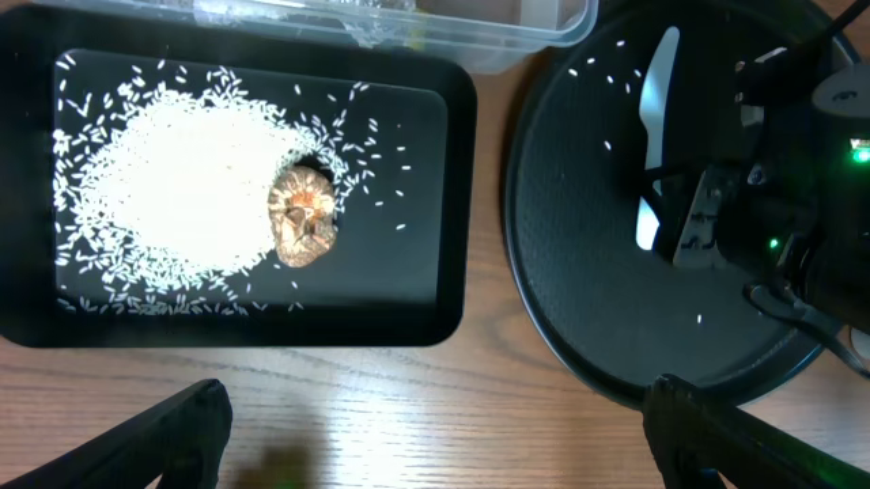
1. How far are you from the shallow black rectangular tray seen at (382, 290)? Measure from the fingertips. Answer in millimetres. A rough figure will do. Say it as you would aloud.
Two hundred thirty-one millimetres
